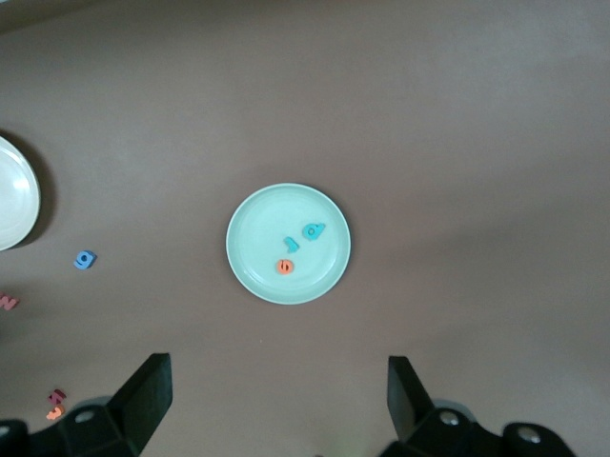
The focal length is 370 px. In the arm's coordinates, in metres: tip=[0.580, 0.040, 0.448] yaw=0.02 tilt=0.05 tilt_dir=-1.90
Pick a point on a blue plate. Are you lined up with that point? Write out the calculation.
Blue plate: at (289, 223)
Going straight down, the gripper lands at: (303, 221)
Error right in the picture: about -0.022 m
Error up in the picture: about -0.004 m
Picture right, in the arm's axes = (cos(yaw), sin(yaw)) = (cos(0.02), sin(0.02)) = (1.000, 0.020)
Picture up, in the arm's axes = (-sin(yaw), cos(yaw)) = (-0.020, 1.000)
Move = error right * picture right + error up * picture up = -0.022 * (1.000, 0.020) + (-0.004) * (-0.020, 1.000) = (-0.022, -0.004) m
Goal = tip + move = (0.580, 0.040) + (-0.022, -0.004) = (0.558, 0.036) m
Distance to move = sqrt((-0.022)^2 + (-0.004)^2) = 0.022 m
Lined up (within 0.02 m)? 0.022 >= 0.02, so no
